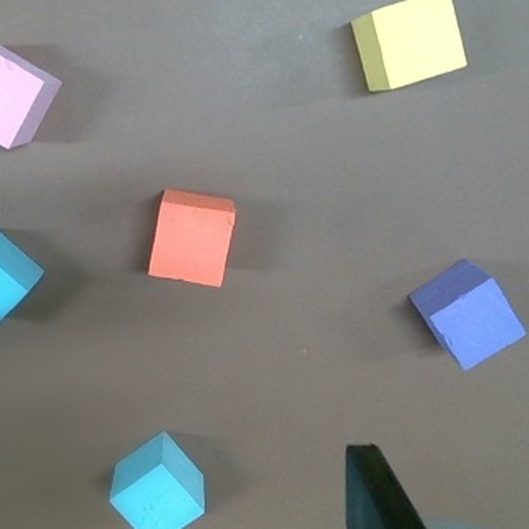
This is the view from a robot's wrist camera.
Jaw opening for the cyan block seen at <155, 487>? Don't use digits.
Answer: eight centimetres
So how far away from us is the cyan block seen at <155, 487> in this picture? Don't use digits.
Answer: fifty-six centimetres
